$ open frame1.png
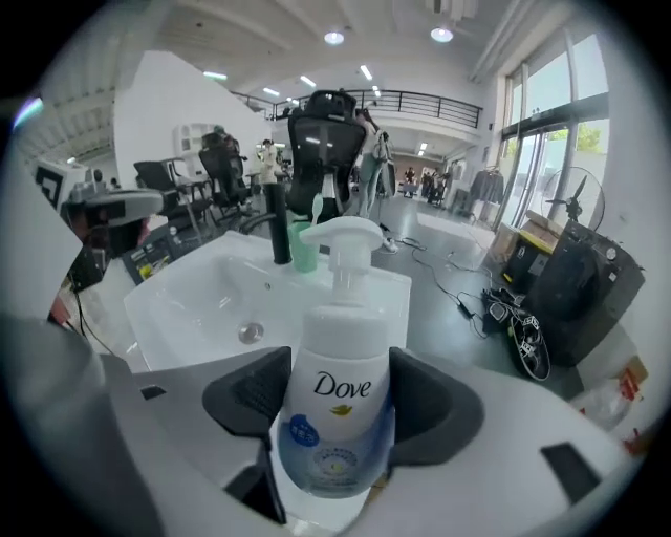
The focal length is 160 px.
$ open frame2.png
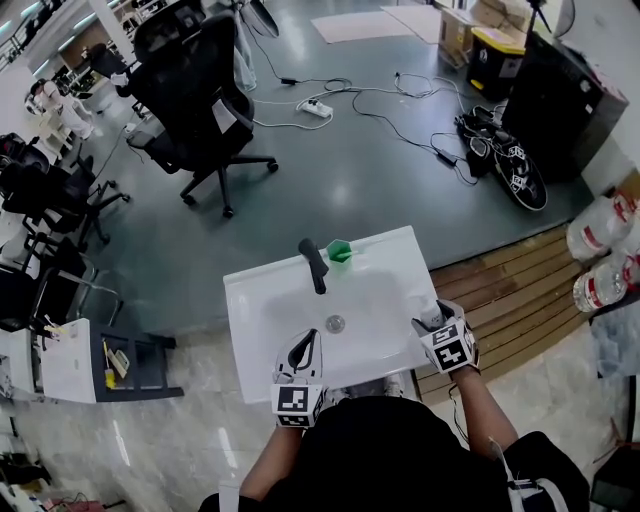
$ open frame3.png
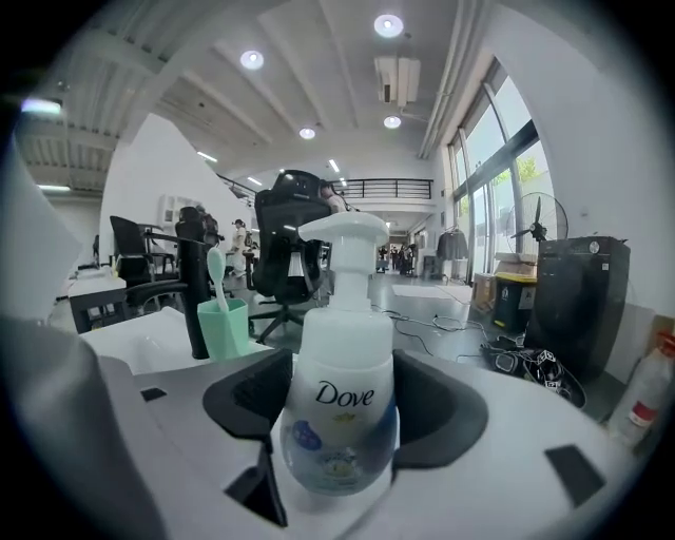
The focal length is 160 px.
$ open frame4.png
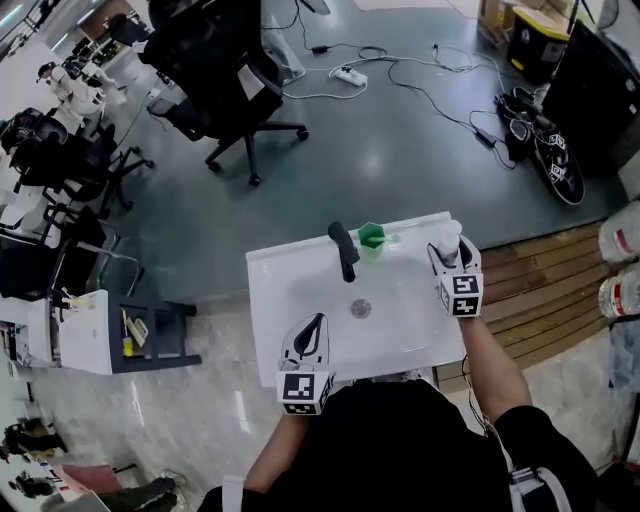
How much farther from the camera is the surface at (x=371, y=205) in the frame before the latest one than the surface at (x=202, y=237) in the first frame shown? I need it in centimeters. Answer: 414.1 centimetres
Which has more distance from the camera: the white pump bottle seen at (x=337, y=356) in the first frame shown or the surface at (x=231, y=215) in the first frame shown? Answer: the surface at (x=231, y=215) in the first frame shown
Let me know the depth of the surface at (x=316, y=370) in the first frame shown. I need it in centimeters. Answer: roughly 6.8 centimetres
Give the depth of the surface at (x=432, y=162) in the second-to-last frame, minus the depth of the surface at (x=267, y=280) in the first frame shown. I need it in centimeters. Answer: 458.7 centimetres
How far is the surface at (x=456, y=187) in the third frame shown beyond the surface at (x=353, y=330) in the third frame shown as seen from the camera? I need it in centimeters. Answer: roughly 401.9 centimetres
